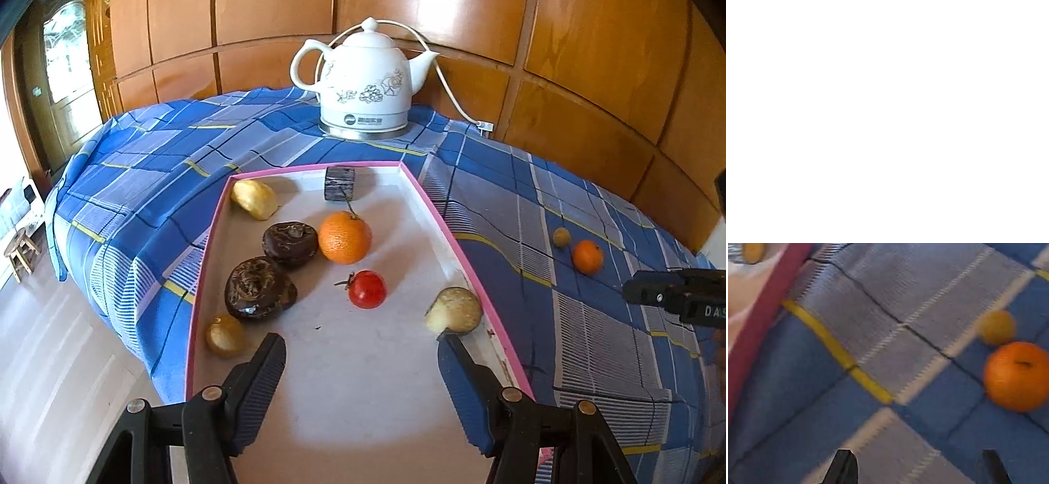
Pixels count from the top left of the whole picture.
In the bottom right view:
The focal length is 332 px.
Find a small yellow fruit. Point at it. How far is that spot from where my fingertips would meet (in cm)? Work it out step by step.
Where the fingertips would meet: at (919, 461), depth ≈ 12.9 cm
Small yellow fruit: at (998, 327), depth ≈ 20.5 cm
Ahead = object depth - fingertip depth = 20.5 - 12.9 = 7.6 cm
Right of the fingertips ≈ 5.1 cm
Down from the fingertips ≈ -6.3 cm
Total distance = √(ahead² + right² + down²) = √(7.6² + 5.1² + (-6.3)²) = 11.1 cm
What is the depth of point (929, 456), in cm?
18.5
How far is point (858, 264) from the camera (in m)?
0.262
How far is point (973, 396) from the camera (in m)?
0.202
